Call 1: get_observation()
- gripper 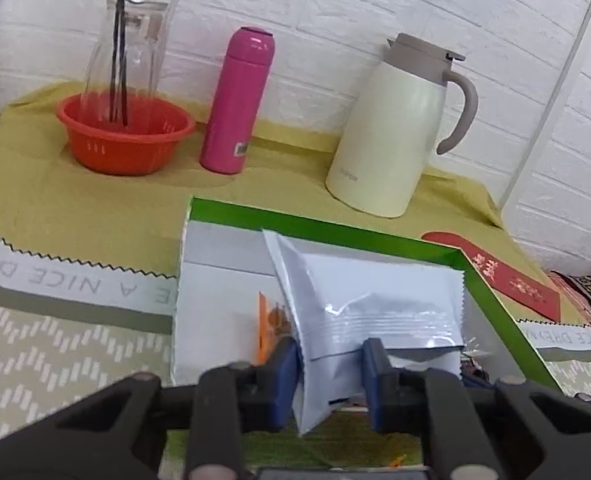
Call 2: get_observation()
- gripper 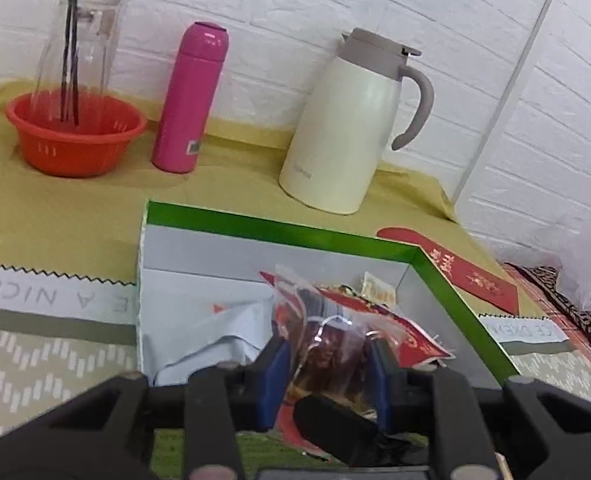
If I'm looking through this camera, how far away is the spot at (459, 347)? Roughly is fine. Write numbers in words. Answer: Thirty-seven centimetres.
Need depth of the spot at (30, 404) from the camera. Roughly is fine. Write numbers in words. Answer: Twenty-three centimetres.
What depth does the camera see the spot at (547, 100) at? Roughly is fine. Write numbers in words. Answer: Seventy-seven centimetres.
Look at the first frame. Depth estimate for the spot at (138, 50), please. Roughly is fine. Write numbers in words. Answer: Forty-eight centimetres.
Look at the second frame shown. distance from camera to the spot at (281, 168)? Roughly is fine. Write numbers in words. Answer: Seventy centimetres.
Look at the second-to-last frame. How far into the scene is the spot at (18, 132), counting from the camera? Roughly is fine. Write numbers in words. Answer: Fifty-two centimetres.
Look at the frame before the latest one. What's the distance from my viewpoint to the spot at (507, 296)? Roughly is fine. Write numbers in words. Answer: Fifty-four centimetres.
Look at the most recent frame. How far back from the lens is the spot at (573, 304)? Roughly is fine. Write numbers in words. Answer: Eighty-four centimetres.
